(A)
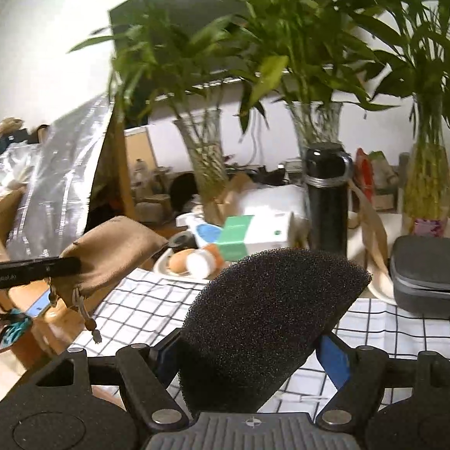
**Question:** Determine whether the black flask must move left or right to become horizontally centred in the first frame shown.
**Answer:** left

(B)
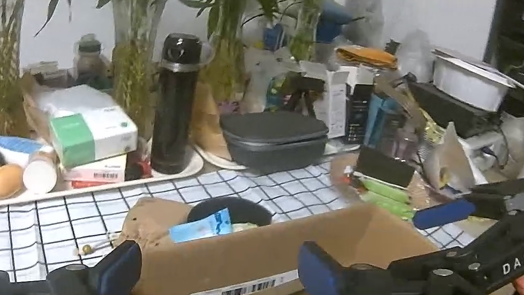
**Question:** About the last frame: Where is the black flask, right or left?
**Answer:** left

